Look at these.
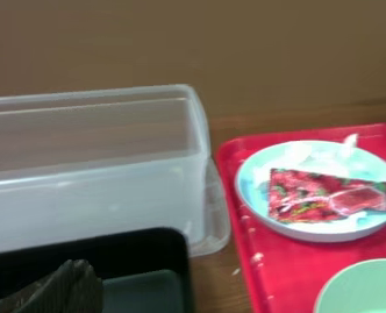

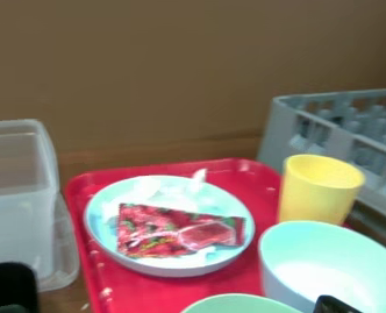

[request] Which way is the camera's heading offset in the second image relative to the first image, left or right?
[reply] Right.
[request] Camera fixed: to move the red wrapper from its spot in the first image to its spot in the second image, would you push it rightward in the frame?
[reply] No.
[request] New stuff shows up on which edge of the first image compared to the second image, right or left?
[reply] Left.
